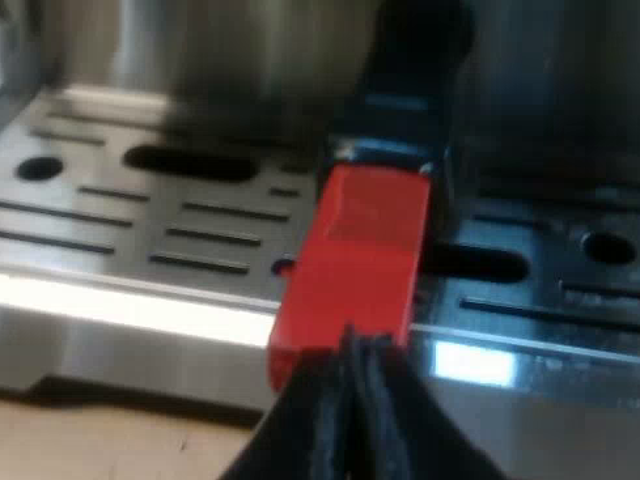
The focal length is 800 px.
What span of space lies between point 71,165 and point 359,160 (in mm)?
193

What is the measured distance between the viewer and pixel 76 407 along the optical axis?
0.305m

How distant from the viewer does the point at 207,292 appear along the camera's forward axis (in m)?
0.271

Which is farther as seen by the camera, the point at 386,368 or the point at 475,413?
the point at 475,413

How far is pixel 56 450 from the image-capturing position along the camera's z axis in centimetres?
29.1

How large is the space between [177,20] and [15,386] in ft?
0.523

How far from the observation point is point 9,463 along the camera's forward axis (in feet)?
0.940

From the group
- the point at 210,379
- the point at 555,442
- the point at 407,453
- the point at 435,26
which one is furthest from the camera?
the point at 210,379

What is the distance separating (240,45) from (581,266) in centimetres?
16.6

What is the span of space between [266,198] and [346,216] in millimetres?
159

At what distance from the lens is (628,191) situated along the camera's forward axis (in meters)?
0.309

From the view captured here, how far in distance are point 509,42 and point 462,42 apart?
0.346ft

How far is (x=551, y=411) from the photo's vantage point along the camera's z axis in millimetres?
243

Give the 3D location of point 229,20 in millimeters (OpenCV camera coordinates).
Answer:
(-37, -91, 332)

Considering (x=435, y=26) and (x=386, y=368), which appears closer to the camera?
(x=386, y=368)

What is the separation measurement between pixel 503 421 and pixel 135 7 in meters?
0.223

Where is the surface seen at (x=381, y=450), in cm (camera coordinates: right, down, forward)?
(0.7, 2.3, 8.6)

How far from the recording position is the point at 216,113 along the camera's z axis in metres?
0.355

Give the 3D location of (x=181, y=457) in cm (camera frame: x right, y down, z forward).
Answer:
(-4.9, 7.7, 28.7)

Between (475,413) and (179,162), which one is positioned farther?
(179,162)

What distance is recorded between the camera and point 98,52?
13.96 inches

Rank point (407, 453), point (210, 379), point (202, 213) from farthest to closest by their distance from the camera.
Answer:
point (202, 213), point (210, 379), point (407, 453)

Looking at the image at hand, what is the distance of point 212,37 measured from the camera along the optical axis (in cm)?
33.8
